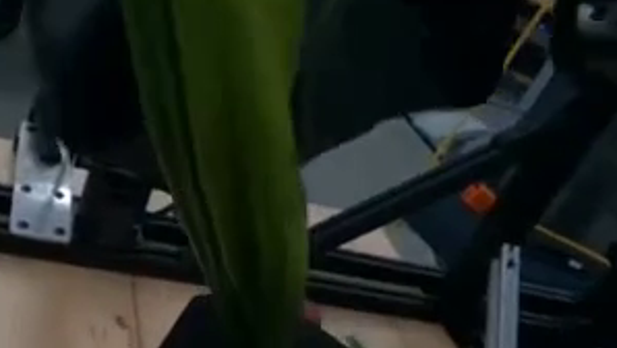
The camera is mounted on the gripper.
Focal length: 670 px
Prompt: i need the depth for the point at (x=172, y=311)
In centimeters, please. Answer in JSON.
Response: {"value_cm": 54.7}

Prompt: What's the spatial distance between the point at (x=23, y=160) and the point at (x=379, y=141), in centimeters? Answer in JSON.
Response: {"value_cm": 306.6}

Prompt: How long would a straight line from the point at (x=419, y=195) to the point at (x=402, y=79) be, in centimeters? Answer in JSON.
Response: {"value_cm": 49.9}

